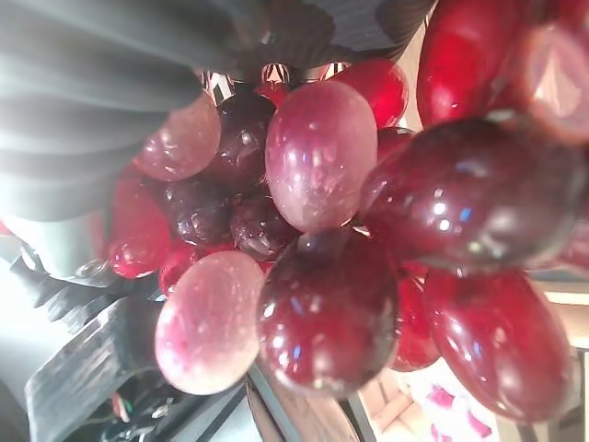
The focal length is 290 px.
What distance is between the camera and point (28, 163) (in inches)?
3.10

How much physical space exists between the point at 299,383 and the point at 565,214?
9.5 cm

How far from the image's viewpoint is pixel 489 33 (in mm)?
98

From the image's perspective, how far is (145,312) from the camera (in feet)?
0.241

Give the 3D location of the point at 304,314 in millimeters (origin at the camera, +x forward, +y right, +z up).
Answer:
(100, 8, -27)

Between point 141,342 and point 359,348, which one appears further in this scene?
point 359,348

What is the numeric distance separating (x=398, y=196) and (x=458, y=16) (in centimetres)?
6.3

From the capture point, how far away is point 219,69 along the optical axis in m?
0.084

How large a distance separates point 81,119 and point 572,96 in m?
0.154

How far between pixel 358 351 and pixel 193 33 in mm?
102

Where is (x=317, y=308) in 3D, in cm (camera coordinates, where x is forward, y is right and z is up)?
(9.9, 1.3, -2.4)

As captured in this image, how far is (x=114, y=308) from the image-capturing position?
0.217ft

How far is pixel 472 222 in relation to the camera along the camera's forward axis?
9.0 centimetres

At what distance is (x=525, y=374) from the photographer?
0.096 meters

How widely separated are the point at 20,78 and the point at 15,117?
1.2 cm

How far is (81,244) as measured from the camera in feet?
0.360

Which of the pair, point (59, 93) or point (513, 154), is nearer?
point (59, 93)

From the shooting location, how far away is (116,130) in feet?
0.265

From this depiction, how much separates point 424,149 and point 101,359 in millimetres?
110

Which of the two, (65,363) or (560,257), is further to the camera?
(560,257)

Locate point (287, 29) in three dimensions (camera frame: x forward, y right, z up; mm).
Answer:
(104, 3, 74)
